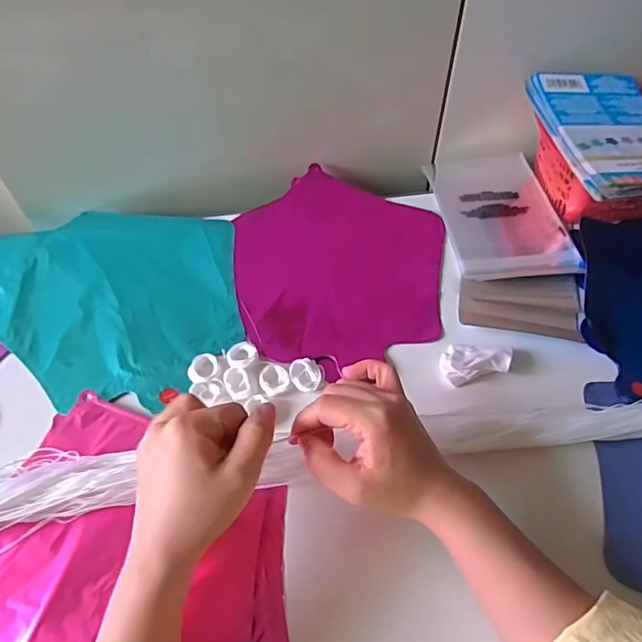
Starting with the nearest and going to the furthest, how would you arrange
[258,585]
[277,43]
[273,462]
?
[258,585] → [273,462] → [277,43]

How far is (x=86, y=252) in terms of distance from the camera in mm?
542

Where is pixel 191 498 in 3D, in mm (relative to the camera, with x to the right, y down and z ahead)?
(-69, 98, 276)

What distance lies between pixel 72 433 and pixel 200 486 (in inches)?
7.51

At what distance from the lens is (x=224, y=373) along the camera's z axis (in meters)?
0.438

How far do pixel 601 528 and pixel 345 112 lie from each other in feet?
1.944

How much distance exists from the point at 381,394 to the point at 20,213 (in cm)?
47.5

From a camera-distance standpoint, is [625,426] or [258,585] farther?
[625,426]

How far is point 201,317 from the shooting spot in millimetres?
488

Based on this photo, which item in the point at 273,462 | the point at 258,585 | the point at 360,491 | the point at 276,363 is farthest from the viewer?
the point at 276,363

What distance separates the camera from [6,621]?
0.337 meters

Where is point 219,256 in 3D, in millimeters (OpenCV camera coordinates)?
(-97, -59, 528)

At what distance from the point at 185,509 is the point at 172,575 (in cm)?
3.4

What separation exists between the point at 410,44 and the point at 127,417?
553 millimetres

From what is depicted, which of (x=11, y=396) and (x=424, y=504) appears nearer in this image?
(x=424, y=504)

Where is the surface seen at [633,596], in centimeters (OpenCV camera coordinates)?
(22.5, 19.9, 33.1)

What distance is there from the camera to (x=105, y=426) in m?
0.418

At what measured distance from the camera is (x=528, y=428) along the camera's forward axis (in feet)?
1.281

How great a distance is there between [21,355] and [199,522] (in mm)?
281

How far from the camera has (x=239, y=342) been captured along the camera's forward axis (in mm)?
461

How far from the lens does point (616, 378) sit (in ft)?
1.439

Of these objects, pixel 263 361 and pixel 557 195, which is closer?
pixel 263 361

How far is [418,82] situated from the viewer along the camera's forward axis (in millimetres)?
678
